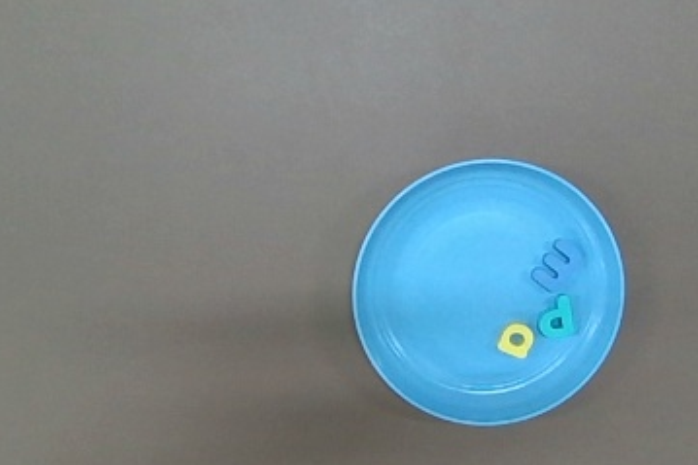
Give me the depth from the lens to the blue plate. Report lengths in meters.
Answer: 0.560
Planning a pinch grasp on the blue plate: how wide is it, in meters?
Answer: 0.196
